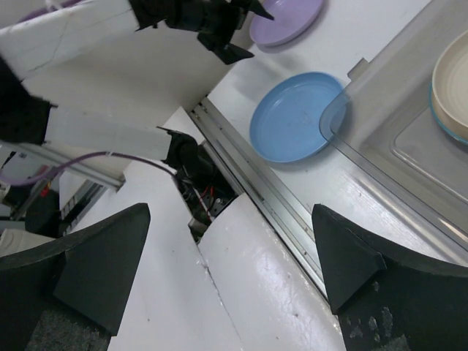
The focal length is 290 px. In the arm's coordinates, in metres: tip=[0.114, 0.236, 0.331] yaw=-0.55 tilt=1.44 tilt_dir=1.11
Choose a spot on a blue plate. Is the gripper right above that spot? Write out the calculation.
Blue plate: pixel (285, 131)
Going straight down, the gripper lands at: (378, 290)
Gap right in the image ≈ -0.102 m
Gap up in the image ≈ 0.302 m
Image right, in the arm's axes = (cos(yaw), sin(yaw)) = (cos(-0.55), sin(-0.55)) = (0.853, -0.523)
Image up, in the arm's axes = (-sin(yaw), cos(yaw)) = (0.523, 0.853)
Move = gap right · image right + gap up · image up = -0.102 · (0.853, -0.523) + 0.302 · (0.523, 0.853) = (0.071, 0.311) m
Goal = tip + move = (0.114, 0.236) + (0.071, 0.311) = (0.185, 0.547) m
Length of the move = √(0.071² + 0.311²) = 0.319 m
Lined up (within 0.02 m)? 0.319 ≥ 0.02, so no
